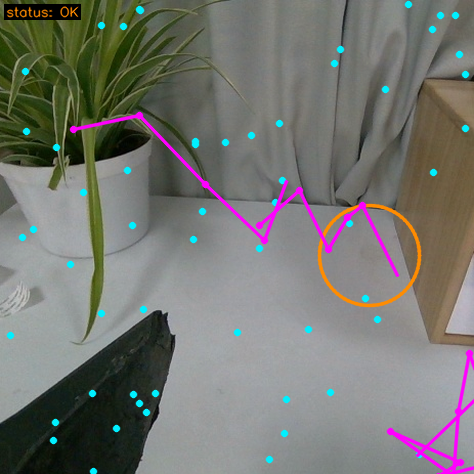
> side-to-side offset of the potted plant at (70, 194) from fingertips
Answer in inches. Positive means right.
-9.9
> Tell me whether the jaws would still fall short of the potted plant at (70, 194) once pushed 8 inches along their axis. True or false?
true
